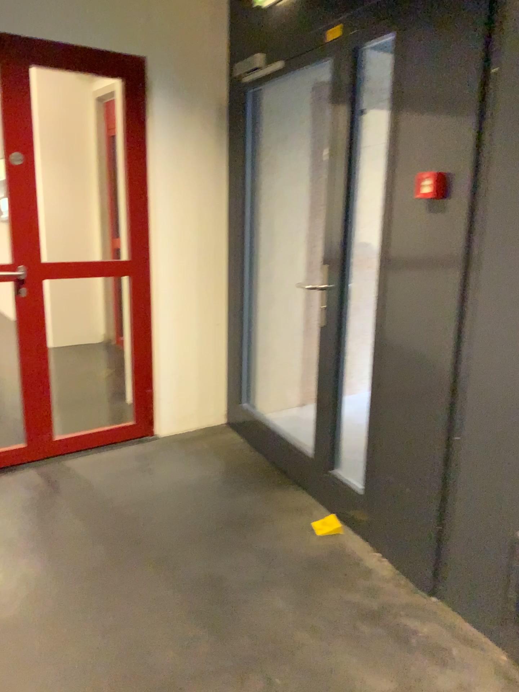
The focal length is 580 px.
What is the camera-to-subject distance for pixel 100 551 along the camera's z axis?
236cm

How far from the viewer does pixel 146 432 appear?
357 cm

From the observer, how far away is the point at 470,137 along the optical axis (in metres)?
1.85

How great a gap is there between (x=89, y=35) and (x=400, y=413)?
7.81ft

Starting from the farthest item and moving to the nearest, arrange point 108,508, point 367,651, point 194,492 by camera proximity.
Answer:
1. point 194,492
2. point 108,508
3. point 367,651

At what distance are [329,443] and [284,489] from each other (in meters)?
0.39

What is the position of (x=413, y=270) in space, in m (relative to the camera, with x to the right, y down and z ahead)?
(0.57, -0.27, 2.13)

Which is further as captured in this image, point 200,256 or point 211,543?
point 200,256

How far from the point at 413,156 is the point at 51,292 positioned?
1.95 m

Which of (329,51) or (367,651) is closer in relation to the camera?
(367,651)

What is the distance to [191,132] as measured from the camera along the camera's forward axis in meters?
3.25

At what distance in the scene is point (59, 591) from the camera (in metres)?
2.11

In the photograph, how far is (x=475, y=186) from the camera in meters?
1.86

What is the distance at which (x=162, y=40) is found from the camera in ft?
10.0

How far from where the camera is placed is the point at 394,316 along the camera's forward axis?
88.0 inches

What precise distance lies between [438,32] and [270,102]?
66.2 inches

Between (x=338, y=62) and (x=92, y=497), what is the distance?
2316mm

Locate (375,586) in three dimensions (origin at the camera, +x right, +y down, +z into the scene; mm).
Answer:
(442, 931, 2209)

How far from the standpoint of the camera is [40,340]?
3033mm

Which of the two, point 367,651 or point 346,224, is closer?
point 367,651

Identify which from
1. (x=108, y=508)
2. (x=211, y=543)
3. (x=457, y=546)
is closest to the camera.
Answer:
(x=457, y=546)

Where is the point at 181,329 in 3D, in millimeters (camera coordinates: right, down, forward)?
(-478, -85, 3461)

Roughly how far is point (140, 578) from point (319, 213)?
2441 millimetres
